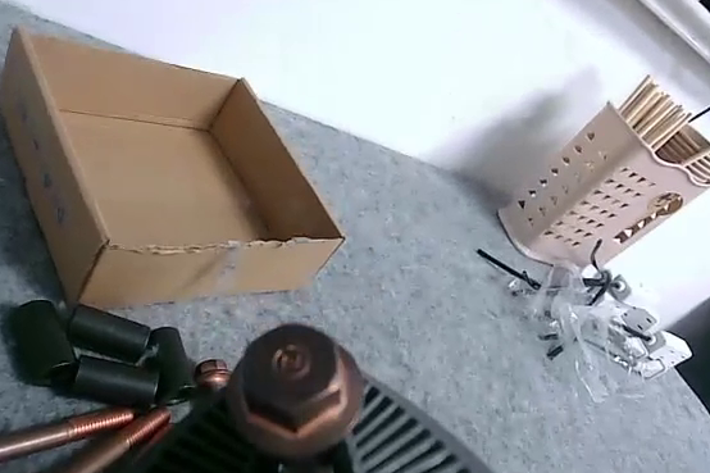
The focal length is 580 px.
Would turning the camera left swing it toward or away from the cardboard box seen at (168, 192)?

toward

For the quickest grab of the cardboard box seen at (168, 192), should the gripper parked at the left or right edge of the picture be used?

left

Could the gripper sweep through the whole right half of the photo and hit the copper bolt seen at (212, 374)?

no

